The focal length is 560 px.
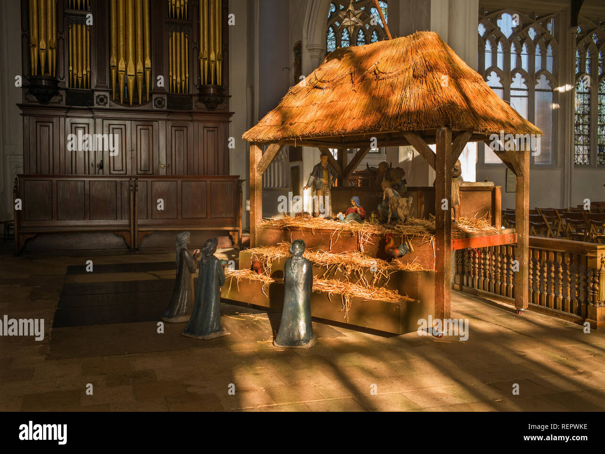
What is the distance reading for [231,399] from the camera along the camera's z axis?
13.4 ft

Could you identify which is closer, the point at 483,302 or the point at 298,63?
the point at 483,302

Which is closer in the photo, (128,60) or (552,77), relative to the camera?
(128,60)

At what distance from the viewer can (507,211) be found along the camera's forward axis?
43.8 feet

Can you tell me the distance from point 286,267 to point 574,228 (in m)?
10.0

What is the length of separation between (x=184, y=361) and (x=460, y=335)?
2.84 meters

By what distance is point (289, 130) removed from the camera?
22.6ft

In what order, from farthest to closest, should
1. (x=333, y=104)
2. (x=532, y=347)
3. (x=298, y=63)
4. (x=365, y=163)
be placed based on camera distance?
1. (x=365, y=163)
2. (x=298, y=63)
3. (x=333, y=104)
4. (x=532, y=347)

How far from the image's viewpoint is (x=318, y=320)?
21.5 feet

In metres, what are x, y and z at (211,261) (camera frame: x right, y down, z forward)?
(-0.94, 0.36, 5.72)

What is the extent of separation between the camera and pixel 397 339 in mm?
5788

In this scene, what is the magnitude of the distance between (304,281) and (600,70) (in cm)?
1859

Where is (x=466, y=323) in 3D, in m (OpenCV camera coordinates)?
(1.86, 1.09, 6.29)

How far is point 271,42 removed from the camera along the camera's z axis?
15.1 metres

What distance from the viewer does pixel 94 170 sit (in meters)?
14.0

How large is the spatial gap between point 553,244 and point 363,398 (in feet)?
12.7

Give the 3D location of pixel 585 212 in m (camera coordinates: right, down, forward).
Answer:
(6.18, -0.33, 12.12)

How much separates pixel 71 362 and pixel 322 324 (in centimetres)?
270

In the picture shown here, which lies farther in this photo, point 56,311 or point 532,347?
point 56,311

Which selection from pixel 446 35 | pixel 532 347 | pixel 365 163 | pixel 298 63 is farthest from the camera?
pixel 365 163

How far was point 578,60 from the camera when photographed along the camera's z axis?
19.4 metres

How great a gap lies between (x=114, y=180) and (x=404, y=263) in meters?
8.80

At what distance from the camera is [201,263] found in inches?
228
